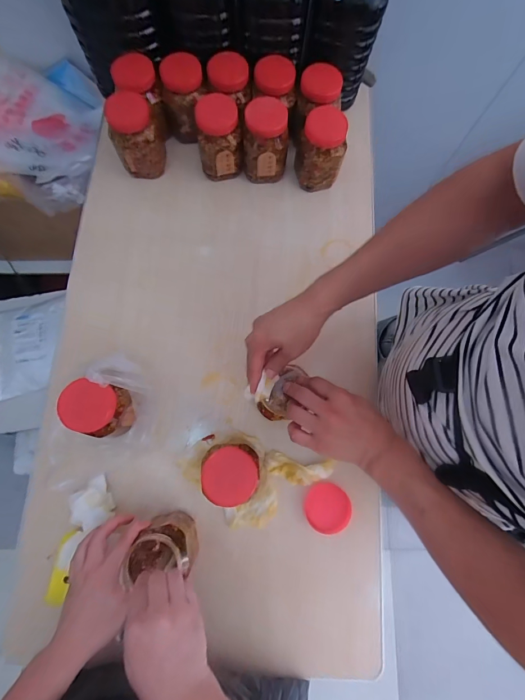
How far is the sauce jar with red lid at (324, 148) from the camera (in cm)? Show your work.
Edge pixels: (334, 106), (305, 191)
Real span ≈ 15.9 cm
Span in pixels = √((334 - 305)² + (191 - 106)²) = 90 px
Focal length ≈ 350 px
Depth = focal length · real span / span in pixels = 350 · 15.9 / 90 = 61.8 cm
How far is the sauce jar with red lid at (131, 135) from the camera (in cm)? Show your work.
Edge pixels: (116, 91), (157, 178)
Real span ≈ 16.9 cm
Span in pixels = √((157 - 116)² + (178 - 91)²) = 96 px
Depth = focal length · real span / span in pixels = 350 · 16.9 / 96 = 61.6 cm
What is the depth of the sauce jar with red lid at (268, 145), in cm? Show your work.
Edge pixels: (265, 96), (265, 183)
Real span ≈ 15.6 cm
Span in pixels = 183 - 96 = 87 px
Depth = focal length · real span / span in pixels = 350 · 15.6 / 87 = 62.8 cm
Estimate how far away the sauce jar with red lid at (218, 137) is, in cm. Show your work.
Edge pixels: (214, 93), (224, 180)
Real span ≈ 15.6 cm
Span in pixels = √((224 - 214)² + (180 - 93)²) = 88 px
Depth = focal length · real span / span in pixels = 350 · 15.6 / 88 = 62.0 cm
